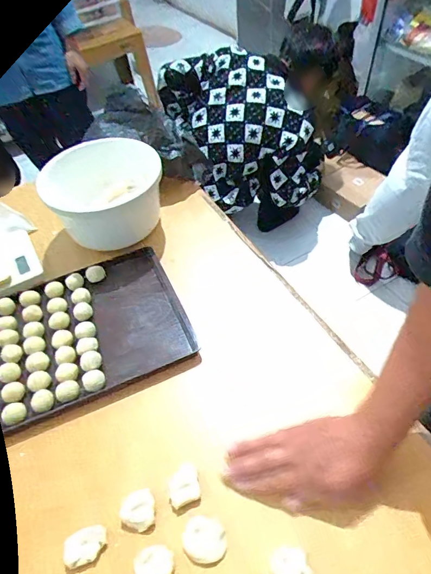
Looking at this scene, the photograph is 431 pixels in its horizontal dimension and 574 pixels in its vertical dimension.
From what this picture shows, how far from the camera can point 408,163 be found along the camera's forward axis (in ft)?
4.098

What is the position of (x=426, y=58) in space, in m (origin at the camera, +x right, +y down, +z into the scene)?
(0.867, -0.941, 1.707)

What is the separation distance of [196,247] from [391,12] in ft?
5.713

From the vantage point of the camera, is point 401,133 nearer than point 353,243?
No

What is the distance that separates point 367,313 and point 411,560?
1219 millimetres

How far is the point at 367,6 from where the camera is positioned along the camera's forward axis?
1915mm

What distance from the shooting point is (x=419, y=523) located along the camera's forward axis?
1.463 ft

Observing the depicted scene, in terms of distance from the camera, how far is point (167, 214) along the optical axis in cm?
75.9

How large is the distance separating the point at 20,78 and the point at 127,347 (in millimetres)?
1349

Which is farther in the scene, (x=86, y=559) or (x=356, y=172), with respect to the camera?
(x=356, y=172)

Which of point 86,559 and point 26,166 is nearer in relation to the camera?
point 86,559

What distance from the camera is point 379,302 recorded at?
1.570 m

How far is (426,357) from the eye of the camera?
0.442 m

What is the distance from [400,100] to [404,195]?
3.323 feet

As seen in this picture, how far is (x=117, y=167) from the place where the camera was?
30.72 inches

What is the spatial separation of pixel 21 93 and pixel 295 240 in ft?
3.989

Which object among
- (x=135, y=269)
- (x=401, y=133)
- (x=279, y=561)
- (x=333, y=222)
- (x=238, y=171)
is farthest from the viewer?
(x=401, y=133)

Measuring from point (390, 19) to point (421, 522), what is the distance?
6.801 feet

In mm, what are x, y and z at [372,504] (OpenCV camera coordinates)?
(173, 240, 456)

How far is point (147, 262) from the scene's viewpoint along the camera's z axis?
71.2 centimetres

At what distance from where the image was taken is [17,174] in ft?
6.909

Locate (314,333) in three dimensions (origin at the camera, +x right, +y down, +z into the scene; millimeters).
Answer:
(223, 106, 936)

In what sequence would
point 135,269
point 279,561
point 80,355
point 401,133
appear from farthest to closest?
point 401,133, point 135,269, point 80,355, point 279,561
